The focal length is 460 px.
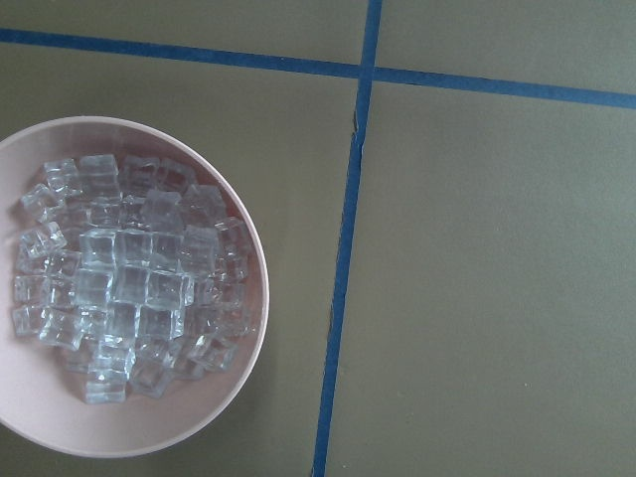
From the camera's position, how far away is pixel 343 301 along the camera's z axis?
1.180 feet

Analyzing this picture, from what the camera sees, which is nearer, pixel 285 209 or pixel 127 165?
pixel 127 165

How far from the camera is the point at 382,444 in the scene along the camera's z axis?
370 millimetres

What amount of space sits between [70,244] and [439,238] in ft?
0.87

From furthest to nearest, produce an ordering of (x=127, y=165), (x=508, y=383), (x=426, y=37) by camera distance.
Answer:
(x=508, y=383), (x=426, y=37), (x=127, y=165)

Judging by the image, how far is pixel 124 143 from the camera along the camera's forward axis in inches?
11.50

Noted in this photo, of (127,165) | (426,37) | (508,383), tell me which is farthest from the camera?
(508,383)

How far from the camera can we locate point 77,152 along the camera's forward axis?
297mm

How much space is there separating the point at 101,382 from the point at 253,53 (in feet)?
0.85

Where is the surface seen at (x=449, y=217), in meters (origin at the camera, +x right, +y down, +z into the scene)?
(0.100, -0.015, 0.351)

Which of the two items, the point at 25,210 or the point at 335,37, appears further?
the point at 335,37

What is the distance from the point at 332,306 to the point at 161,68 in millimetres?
225

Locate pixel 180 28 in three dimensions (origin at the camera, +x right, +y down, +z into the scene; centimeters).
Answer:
(-10.5, -15.7, 34.6)

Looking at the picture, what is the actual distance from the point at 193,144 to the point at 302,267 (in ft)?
0.42

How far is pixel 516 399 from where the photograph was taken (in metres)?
0.36

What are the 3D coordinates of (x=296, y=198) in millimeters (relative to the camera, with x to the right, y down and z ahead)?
(-17, -30, 354)

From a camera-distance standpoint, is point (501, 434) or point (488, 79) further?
point (501, 434)

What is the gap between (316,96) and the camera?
346 mm

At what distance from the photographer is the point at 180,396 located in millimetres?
320

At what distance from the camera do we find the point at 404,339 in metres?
0.36

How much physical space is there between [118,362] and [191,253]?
8.9cm

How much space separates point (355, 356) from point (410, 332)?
48 millimetres

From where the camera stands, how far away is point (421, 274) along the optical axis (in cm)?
35.6
